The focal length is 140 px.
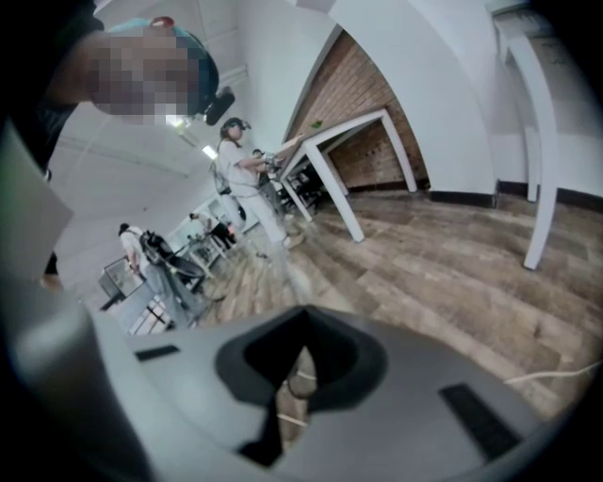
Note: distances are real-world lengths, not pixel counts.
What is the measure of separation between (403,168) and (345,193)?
1.149 metres

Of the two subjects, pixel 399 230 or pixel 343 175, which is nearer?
pixel 399 230

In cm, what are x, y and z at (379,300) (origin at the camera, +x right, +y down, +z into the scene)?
(31.1, 26.3, 52.5)

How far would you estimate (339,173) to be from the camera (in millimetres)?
1956

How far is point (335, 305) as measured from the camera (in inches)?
24.90

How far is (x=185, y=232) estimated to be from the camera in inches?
196.21

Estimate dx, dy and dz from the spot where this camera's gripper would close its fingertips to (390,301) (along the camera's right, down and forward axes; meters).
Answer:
(0.351, 0.204, 0.384)

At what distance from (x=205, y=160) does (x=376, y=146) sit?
632.3 centimetres

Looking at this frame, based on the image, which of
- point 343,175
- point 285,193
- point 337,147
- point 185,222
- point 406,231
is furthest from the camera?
point 185,222

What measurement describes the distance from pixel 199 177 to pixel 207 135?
90.41 inches

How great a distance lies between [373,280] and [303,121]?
7.369ft

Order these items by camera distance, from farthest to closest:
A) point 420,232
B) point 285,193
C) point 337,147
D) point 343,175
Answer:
point 285,193, point 343,175, point 337,147, point 420,232

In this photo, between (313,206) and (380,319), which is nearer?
(380,319)

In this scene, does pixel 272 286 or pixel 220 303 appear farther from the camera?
pixel 220 303

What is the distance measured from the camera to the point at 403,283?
1.688 feet

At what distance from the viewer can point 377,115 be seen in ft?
2.473

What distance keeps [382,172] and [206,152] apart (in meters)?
4.877

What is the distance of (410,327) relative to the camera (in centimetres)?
36.7

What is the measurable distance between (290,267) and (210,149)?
465.5cm

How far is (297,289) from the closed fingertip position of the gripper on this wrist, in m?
0.853

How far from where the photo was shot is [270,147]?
3318mm

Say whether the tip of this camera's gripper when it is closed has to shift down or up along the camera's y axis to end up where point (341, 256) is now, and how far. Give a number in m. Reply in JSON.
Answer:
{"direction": "down", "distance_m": 0.072}

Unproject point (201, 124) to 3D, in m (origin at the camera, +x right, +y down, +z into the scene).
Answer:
(-2.648, -2.898, 2.542)

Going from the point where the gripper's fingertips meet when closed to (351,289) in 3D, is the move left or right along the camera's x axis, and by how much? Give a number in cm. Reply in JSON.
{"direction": "right", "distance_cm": 24.0}

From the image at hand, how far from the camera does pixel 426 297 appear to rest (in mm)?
406

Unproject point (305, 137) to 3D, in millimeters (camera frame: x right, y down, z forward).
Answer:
(4, -537, 666)

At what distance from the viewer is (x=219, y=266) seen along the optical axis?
10.801 ft
